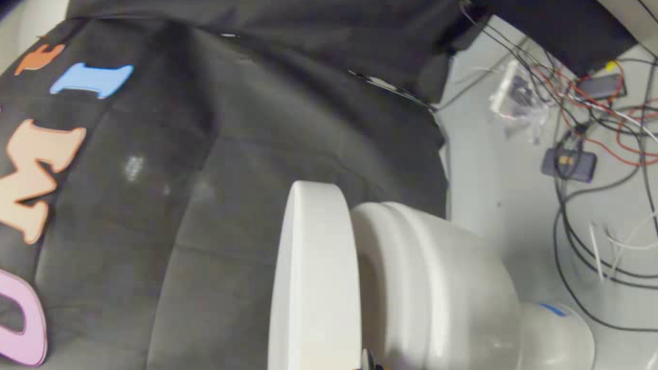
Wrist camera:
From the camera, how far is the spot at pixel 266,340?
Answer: 24.2 inches
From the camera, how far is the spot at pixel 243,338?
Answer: 23.8 inches
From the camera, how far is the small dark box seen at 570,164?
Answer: 16.3 inches
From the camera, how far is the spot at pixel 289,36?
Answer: 36.4 inches
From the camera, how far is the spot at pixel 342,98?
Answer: 36.1 inches
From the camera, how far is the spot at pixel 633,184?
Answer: 11.3 inches
